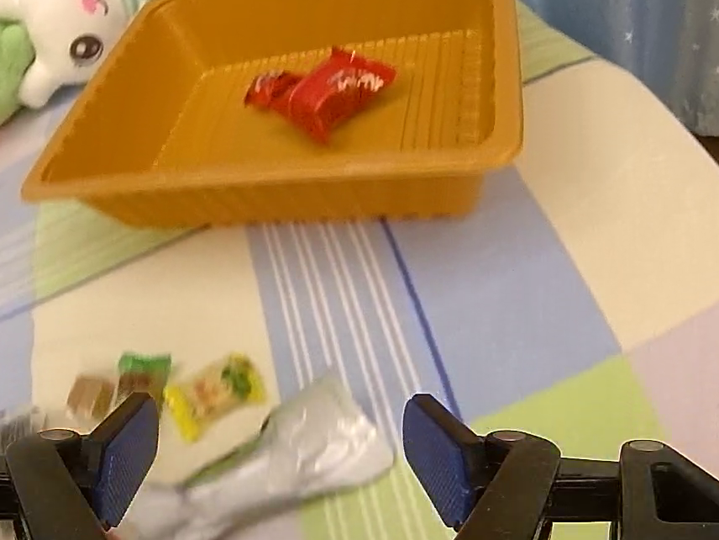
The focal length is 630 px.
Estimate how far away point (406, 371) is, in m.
0.27
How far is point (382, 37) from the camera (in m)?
0.41
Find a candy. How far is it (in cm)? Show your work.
Pixel: (228, 381)
Opposite edges: (173, 418), (256, 368)
Size in the image = sqrt((256 - 173)^2 + (418 - 368)^2) = 97 px
Physical size ≈ 4.6 cm
Depth = focal length * physical size / size in the image = 630 * 4.6 / 97 = 29.9 cm
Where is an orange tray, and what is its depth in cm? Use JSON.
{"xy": [163, 142], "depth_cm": 43.4}
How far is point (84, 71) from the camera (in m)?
0.52
